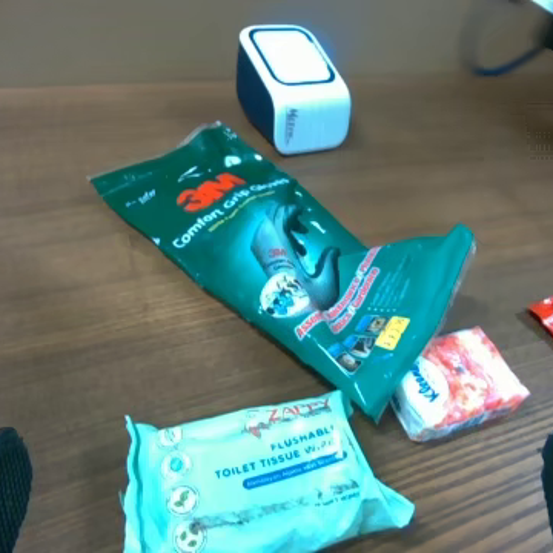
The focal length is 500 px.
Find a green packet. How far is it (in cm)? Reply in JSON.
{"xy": [254, 481], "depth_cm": 22.3}
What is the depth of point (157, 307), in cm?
33.1
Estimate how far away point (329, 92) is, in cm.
48.6
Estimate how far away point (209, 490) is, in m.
0.22
